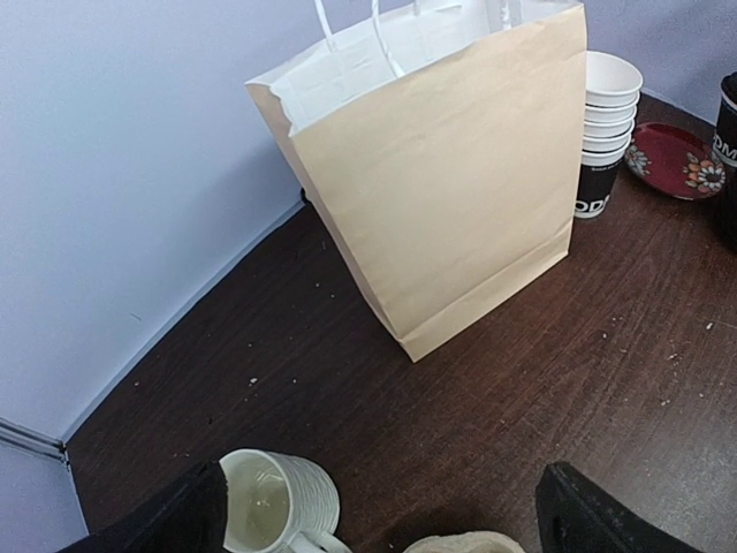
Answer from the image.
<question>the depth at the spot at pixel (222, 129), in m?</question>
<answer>0.449 m</answer>
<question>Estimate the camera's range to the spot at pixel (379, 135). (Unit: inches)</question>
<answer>7.3 in</answer>
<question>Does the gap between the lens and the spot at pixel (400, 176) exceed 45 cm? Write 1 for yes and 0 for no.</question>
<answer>0</answer>
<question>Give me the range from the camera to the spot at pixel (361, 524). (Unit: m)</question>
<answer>0.309 m</answer>
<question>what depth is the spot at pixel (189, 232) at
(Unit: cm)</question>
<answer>49.6 cm</answer>
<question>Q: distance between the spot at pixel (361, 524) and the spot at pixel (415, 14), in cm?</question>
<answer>42.9 cm</answer>
